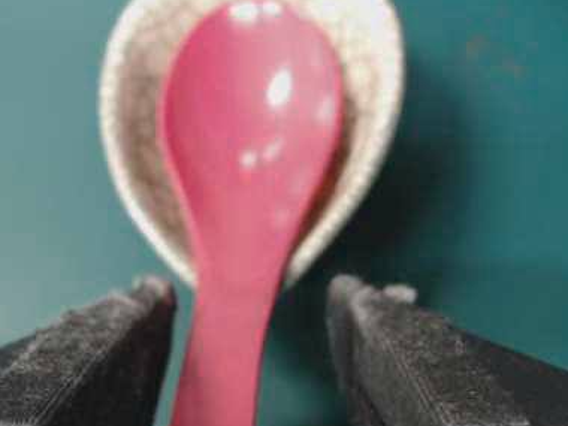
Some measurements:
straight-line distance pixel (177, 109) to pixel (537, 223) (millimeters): 76
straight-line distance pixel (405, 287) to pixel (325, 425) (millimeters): 31
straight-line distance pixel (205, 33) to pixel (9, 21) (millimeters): 68
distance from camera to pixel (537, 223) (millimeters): 197
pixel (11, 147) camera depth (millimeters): 224
